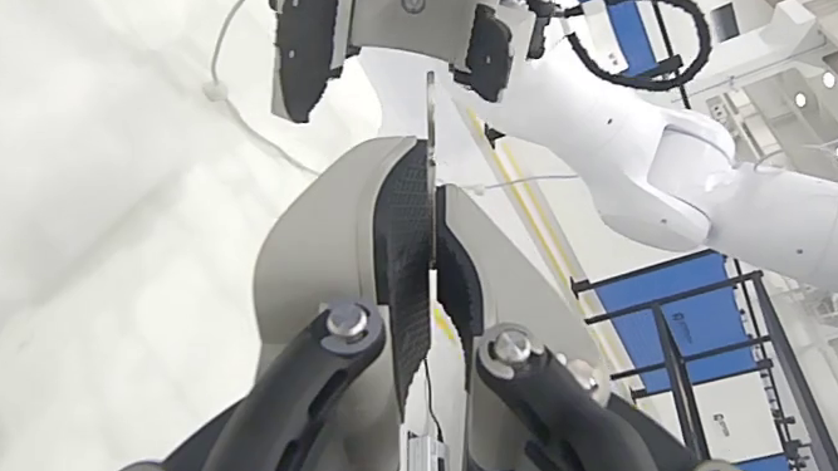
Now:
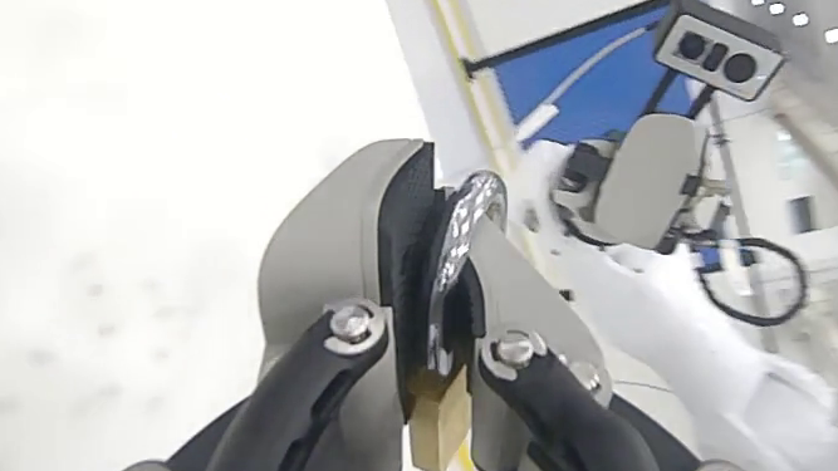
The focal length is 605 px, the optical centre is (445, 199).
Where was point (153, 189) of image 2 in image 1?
out of view
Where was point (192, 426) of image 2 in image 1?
out of view
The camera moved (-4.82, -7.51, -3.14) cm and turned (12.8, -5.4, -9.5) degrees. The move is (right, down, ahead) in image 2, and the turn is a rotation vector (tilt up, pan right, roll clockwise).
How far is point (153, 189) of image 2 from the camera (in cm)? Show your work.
Match in image 1: out of view, so can't triangulate
Depth by eye: about 28.8 cm
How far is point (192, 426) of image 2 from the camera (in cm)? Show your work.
Match in image 1: out of view, so can't triangulate
Depth by eye: about 27.8 cm
